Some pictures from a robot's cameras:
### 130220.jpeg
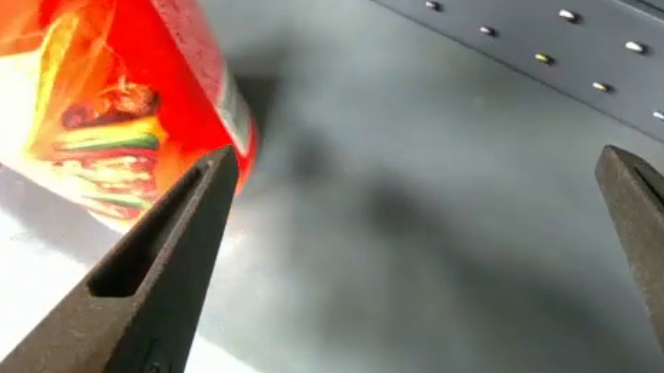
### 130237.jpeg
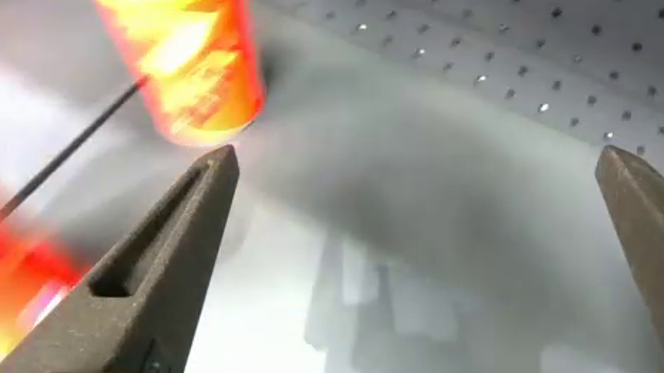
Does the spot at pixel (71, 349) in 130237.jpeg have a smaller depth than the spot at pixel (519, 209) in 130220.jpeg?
yes
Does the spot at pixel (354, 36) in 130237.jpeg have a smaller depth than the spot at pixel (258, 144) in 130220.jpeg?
no
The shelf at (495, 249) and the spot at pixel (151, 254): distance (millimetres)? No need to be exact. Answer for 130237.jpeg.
233
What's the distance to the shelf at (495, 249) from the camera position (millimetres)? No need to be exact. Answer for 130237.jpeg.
280
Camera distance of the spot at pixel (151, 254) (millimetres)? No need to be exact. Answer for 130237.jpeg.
92
